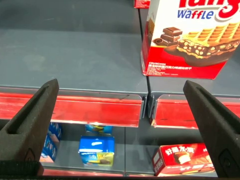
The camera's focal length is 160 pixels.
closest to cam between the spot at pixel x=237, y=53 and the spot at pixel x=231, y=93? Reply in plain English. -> It looks like the spot at pixel x=231, y=93 is nearer.
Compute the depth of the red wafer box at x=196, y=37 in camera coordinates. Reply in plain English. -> It's 18.8 centimeters away.
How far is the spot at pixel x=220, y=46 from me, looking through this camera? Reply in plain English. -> 19.5 centimeters from the camera.
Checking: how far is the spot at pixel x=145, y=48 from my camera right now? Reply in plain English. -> About 23.2 centimeters.
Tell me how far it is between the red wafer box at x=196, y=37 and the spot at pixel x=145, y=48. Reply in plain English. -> About 6.7 centimeters.
